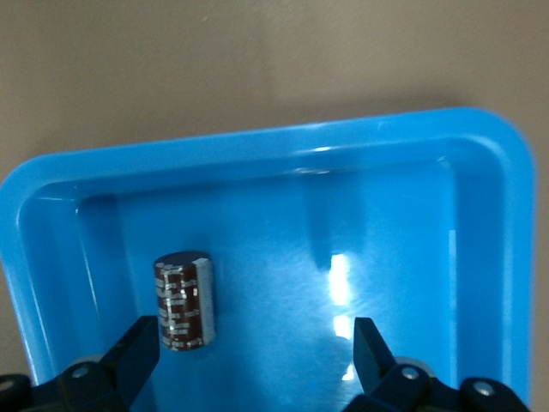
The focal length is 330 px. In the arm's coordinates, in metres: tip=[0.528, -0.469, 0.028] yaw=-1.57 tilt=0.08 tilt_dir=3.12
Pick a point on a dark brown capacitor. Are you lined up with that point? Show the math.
Dark brown capacitor: at (184, 274)
Where the gripper would land: (260, 303)
Error right in the image ≈ -0.036 m
Error up in the image ≈ 0.030 m
Image right, in the arm's axes = (cos(yaw), sin(yaw)) = (cos(-1.57), sin(-1.57)) = (0.001, -1.000)
Image up, in the arm's axes = (-sin(yaw), cos(yaw)) = (1.000, 0.001)
Move = error right × image right + error up × image up = -0.036 × (0.001, -1.000) + 0.030 × (1.000, 0.001) = (0.030, 0.036) m
Goal = tip + move = (0.528, -0.469) + (0.030, 0.036) = (0.558, -0.433) m
Distance to move = √(0.030² + 0.036²) = 0.047 m
Lined up (within 0.02 m)? 0.047 ≥ 0.02, so no
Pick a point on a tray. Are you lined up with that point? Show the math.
Tray: at (391, 219)
Where the gripper would land: (260, 303)
Error right in the image ≈ 0.076 m
Error up in the image ≈ 0.050 m
Image right, in the arm's axes = (cos(yaw), sin(yaw)) = (cos(-1.57), sin(-1.57)) = (0.001, -1.000)
Image up, in the arm's axes = (-sin(yaw), cos(yaw)) = (1.000, 0.001)
Move = error right × image right + error up × image up = 0.076 × (0.001, -1.000) + 0.050 × (1.000, 0.001) = (0.050, -0.076) m
Goal = tip + move = (0.528, -0.469) + (0.050, -0.076) = (0.578, -0.545) m
Distance to move = √(0.050² + (-0.076)²) = 0.091 m
Lined up (within 0.02 m)? 0.091 ≥ 0.02, so no
